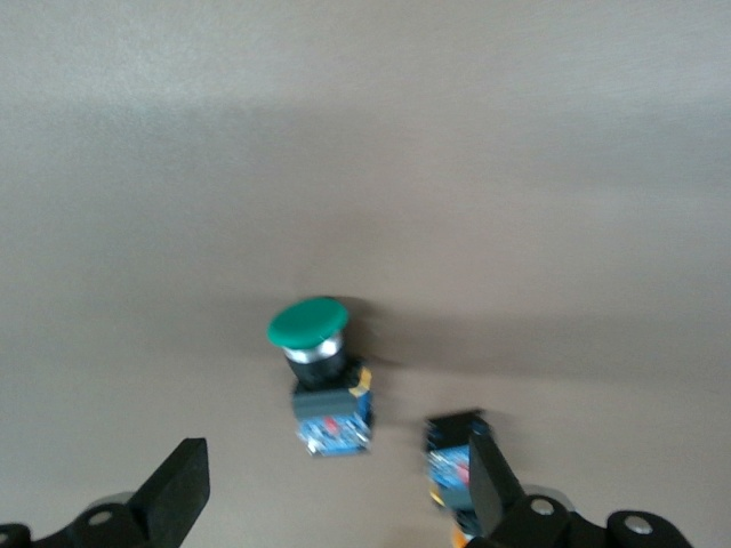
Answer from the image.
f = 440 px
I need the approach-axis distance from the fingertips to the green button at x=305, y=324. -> 4.9 cm.
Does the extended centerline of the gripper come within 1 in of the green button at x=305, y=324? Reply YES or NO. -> NO.
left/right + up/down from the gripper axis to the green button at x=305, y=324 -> 2.0 cm left; 3.6 cm up.
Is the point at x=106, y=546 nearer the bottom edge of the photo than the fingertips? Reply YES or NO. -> YES.
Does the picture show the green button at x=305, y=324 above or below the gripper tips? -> Above.
